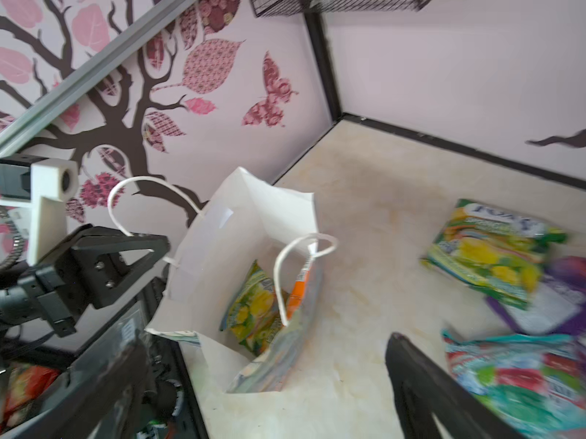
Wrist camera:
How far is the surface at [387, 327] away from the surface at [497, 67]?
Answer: I'd say 451 mm.
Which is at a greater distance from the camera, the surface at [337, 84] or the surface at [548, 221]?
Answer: The more distant is the surface at [337, 84].
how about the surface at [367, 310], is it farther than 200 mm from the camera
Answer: yes
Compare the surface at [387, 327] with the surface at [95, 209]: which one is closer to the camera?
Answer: The surface at [387, 327].
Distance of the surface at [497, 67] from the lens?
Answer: That's 451 mm.
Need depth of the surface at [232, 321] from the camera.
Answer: It's about 420 mm away.
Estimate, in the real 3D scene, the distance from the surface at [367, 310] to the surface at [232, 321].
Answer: Roughly 233 mm.
